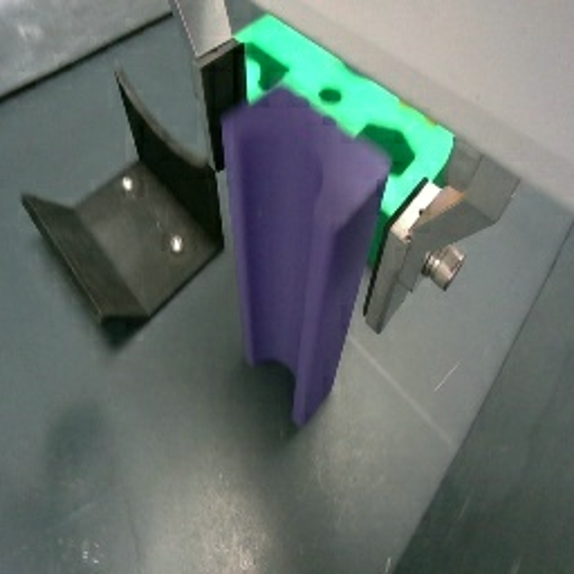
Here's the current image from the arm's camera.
point-to-point distance the surface at column 243, row 521–the surface at column 14, row 232:
27 cm.
the surface at column 384, row 205 to the surface at column 23, row 99 dist:
40 cm.
the surface at column 243, row 521 z-depth:
21 cm.
the surface at column 72, row 469 → the surface at column 223, row 189 length:
21 cm.
the surface at column 14, row 232 distance from viewpoint:
30 cm.
the surface at column 223, row 189 camera range:
33 cm.
